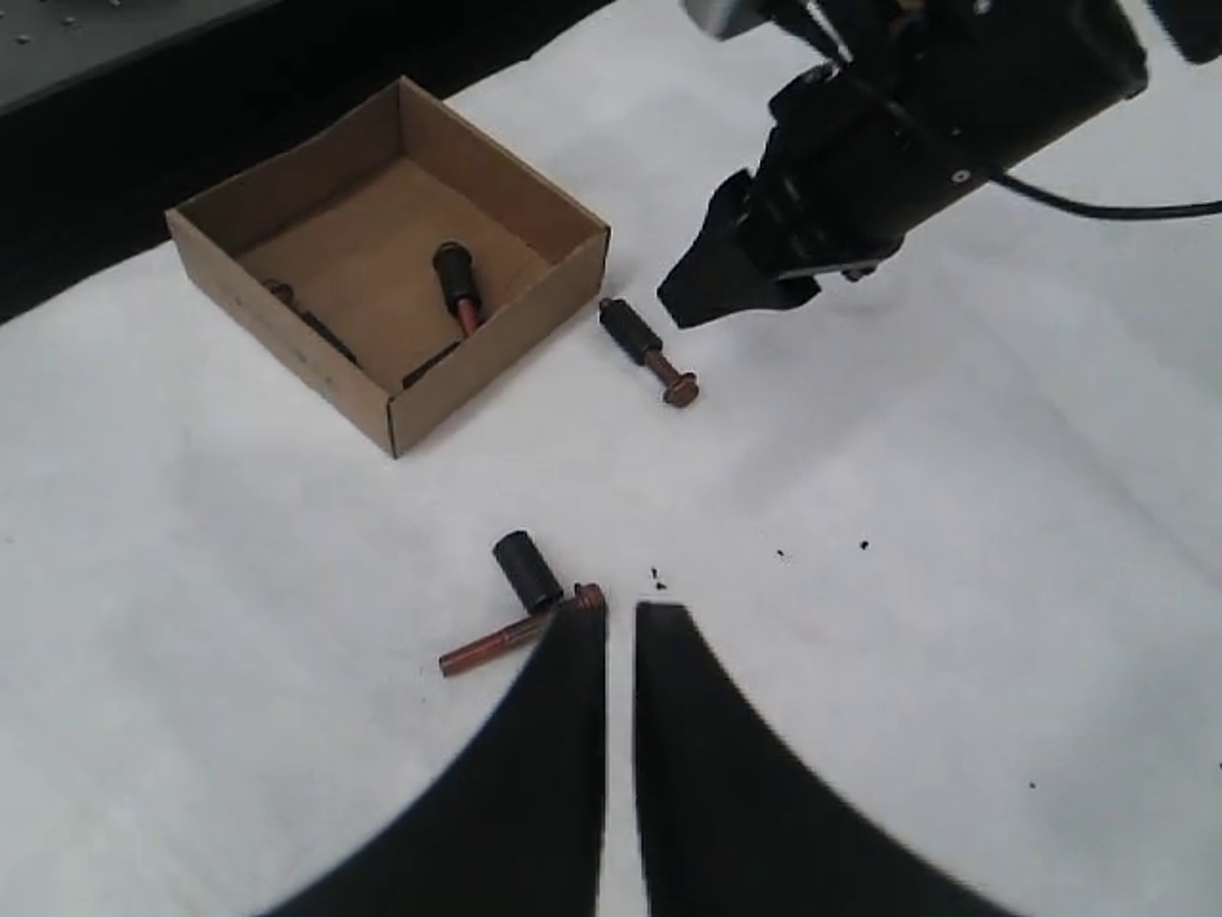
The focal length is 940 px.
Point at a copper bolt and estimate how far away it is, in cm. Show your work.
Pixel: (499, 644)
Endpoints: (440, 666), (602, 592)
Size in pixels = sqrt((602 - 440)^2 + (666 - 592)^2) = 178 px
Physical size ≈ 7.3 cm
Distance from the camera = focal length * physical size / size in pixels = 940 * 7.3 / 178 = 38.6 cm
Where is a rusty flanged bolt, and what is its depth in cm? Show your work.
Pixel: (625, 325)
Endpoints: (601, 302), (692, 402)
Size in pixels = sqrt((692 - 601)^2 + (402 - 302)^2) = 135 px
Physical size ≈ 7.1 cm
Distance from the camera = focal length * physical size / size in pixels = 940 * 7.1 / 135 = 49.4 cm
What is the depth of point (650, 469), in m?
0.448
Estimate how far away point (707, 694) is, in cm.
9.2
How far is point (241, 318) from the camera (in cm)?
44.9
